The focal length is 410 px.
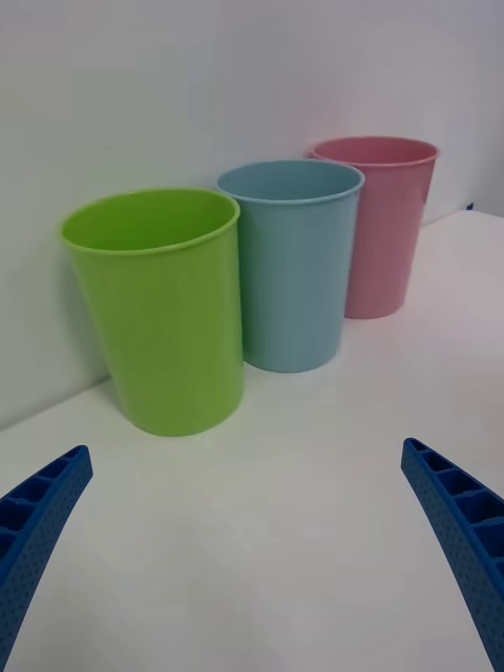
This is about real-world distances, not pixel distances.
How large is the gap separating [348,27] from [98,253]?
18.17 inches

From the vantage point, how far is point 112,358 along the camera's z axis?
1.323ft

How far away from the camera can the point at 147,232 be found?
45.7 centimetres

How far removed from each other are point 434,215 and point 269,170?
0.527 meters

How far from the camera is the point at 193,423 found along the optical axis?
44.3cm

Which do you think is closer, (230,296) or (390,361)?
(230,296)

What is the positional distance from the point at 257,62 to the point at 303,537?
0.505 metres

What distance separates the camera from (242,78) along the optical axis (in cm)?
46.9

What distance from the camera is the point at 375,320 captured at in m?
0.613

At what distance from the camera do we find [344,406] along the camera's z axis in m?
0.477

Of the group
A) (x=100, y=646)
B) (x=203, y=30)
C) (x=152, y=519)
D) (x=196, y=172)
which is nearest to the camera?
(x=100, y=646)

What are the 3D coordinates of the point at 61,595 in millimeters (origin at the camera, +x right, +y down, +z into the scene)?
(-151, 206, 327)

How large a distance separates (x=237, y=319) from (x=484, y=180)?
2.768 ft

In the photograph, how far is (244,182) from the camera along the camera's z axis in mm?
511

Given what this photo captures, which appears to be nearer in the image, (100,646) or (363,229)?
(100,646)

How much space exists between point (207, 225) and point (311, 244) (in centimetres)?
11.5

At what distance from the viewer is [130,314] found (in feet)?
1.160

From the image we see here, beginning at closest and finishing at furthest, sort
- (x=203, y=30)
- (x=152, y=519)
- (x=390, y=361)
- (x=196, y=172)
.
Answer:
(x=152, y=519)
(x=203, y=30)
(x=196, y=172)
(x=390, y=361)

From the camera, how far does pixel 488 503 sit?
0.123 m

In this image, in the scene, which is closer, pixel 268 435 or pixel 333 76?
pixel 268 435

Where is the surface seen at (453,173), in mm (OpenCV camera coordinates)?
(424, -344, 857)

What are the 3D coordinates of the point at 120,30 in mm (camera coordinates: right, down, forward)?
(-119, -281, 374)

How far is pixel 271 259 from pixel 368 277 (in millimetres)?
197
